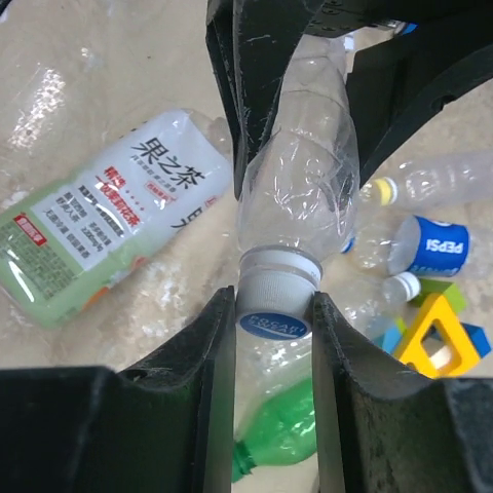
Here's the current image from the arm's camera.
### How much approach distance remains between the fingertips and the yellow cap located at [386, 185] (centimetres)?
24.4 cm.

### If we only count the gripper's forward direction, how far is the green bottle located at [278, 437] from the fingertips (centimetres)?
1.8 cm.

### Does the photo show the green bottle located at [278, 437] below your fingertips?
Yes.

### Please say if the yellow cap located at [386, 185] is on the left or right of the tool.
Right.

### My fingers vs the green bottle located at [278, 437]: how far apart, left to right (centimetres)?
Right 0.1 cm.

